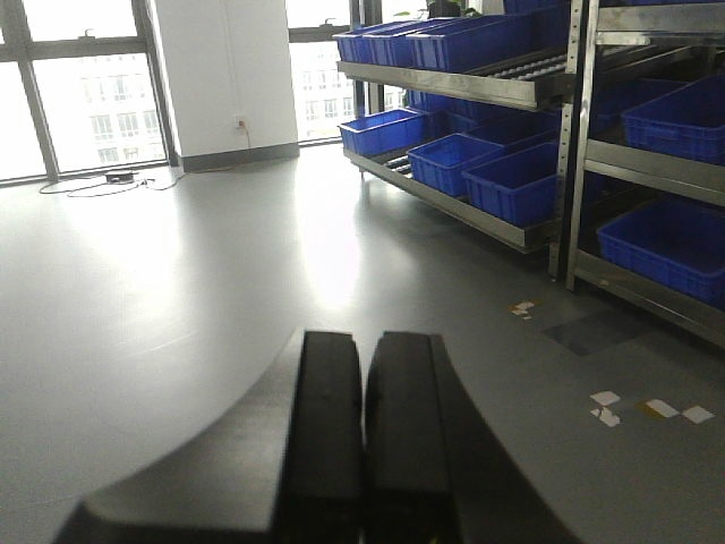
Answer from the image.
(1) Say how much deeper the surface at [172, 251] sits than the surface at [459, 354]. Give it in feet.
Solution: 2.8 ft
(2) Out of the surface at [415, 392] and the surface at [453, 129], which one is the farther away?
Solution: the surface at [453, 129]
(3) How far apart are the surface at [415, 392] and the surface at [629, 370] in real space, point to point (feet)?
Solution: 5.7 ft
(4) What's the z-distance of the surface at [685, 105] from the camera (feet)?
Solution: 6.1 ft
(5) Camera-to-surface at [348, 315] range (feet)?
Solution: 6.4 ft
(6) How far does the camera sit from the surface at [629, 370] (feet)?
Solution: 5.3 ft
